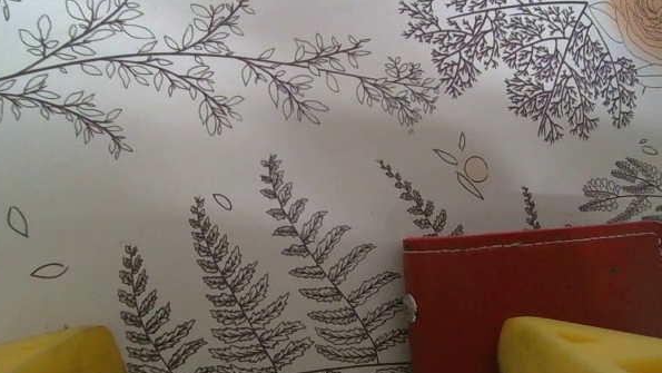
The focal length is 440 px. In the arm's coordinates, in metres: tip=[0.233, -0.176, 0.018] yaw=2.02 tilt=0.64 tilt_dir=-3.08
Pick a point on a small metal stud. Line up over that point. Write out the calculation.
Small metal stud: pixel (409, 306)
Where the gripper would land: (307, 327)
Offset right in the picture ~ 0.021 m
Offset up in the picture ~ 0.005 m
Picture right, in the arm's axes = (cos(yaw), sin(yaw)) = (cos(2.02), sin(2.02)) = (-0.434, 0.901)
Picture up, in the arm's axes = (-sin(yaw), cos(yaw)) = (-0.901, -0.434)
Move = offset right * picture right + offset up * picture up = 0.021 * (-0.434, 0.901) + 0.005 * (-0.901, -0.434) = (-0.014, 0.017) m
New position = tip + move = (0.233, -0.176) + (-0.014, 0.017) = (0.219, -0.159) m
Distance to move = sqrt((-0.014)**2 + 0.017**2) = 0.022 m
Already lined up (within 0.02 m)? 0.022 >= 0.02, so no
